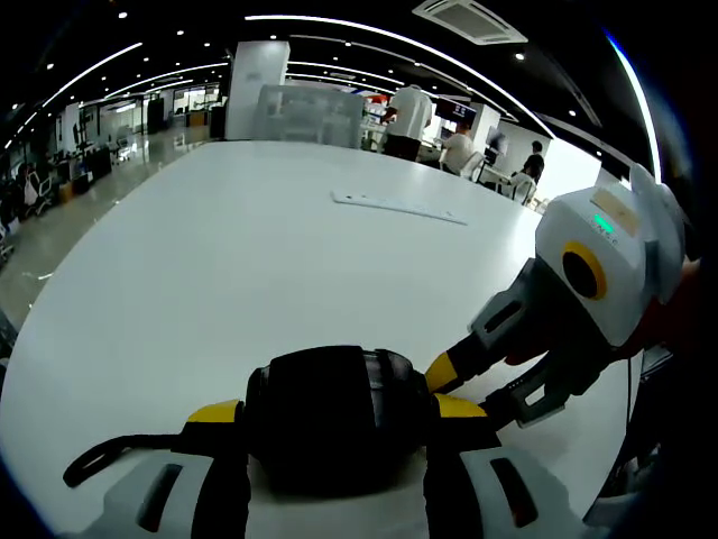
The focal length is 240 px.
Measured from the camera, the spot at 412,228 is 13.2 inches away.
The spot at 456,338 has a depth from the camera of 7.7 inches.
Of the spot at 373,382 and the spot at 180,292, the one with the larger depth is the spot at 180,292.
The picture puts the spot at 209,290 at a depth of 7.4 inches.
